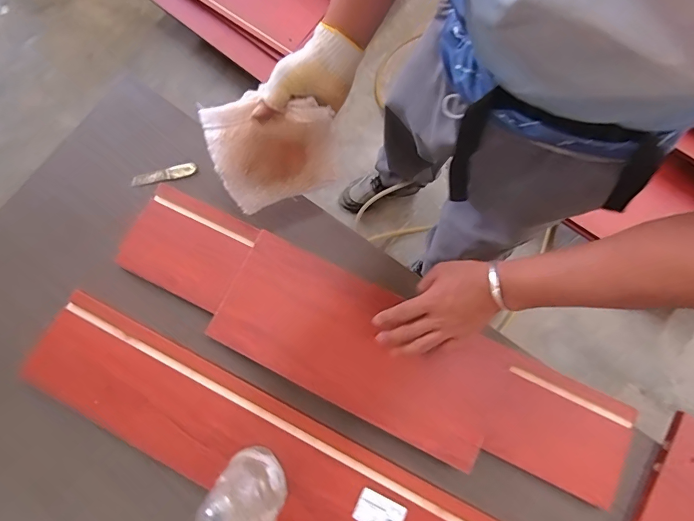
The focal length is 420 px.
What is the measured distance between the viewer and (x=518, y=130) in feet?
1.656

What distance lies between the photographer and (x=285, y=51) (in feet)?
4.519

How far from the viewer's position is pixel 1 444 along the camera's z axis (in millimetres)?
559

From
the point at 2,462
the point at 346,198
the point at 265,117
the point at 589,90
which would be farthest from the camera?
the point at 346,198

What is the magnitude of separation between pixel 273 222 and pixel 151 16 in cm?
118.2

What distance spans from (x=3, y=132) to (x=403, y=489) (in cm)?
153.3

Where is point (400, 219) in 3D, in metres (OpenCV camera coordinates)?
(0.158, -0.123, 1.217)

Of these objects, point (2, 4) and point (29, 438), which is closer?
point (29, 438)

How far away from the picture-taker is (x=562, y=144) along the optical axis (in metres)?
0.485

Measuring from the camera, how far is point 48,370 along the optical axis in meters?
0.564

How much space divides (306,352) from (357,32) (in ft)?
1.322

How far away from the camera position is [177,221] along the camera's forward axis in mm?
620

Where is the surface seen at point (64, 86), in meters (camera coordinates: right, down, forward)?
(-0.934, -0.578, 1.309)

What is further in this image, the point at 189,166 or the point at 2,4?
the point at 2,4

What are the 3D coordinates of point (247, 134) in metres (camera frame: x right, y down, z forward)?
(-0.120, -0.153, 0.487)

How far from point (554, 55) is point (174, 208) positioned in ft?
1.732

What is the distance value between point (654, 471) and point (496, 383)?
0.781ft

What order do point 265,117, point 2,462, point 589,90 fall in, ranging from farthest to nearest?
point 2,462, point 265,117, point 589,90

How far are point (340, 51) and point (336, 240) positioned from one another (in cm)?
28.5

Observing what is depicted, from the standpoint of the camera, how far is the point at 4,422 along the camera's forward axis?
0.565 m

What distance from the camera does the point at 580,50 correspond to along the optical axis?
0.334 meters

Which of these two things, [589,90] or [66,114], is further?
[66,114]

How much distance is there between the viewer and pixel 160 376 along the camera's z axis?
60.0 cm
